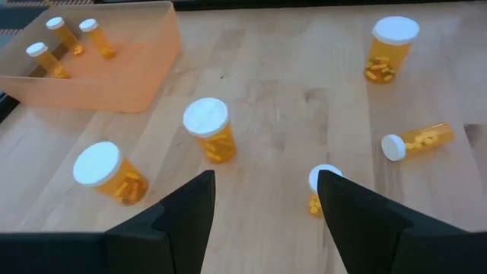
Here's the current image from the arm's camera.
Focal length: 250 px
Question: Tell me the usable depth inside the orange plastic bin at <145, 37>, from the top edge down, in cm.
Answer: 6.2 cm.

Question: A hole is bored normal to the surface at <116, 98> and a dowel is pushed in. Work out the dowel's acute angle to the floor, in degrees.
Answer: 3 deg.

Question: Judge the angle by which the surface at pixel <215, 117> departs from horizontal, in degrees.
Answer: 2 deg.

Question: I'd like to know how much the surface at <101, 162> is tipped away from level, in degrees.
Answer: 1 deg.

